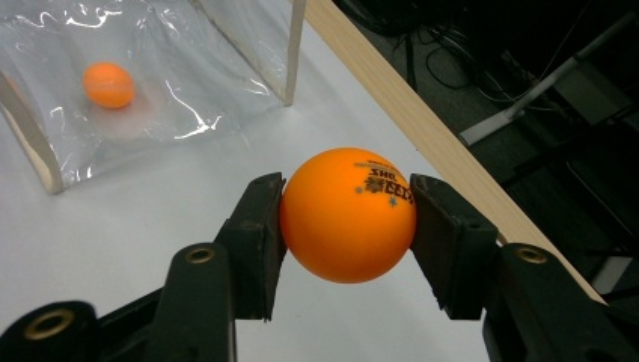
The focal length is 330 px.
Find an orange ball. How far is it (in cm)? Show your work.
Location: (107, 80)
Opposite edges: (108, 64), (108, 107)
Size in pixels = 107 - 64 = 43 px
Physical size ~ 3.8 cm
Depth = focal length * physical size / size in pixels = 330 * 3.8 / 43 = 29.2 cm
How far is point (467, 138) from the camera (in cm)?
137.4
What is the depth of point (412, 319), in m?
0.30
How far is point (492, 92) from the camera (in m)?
1.56
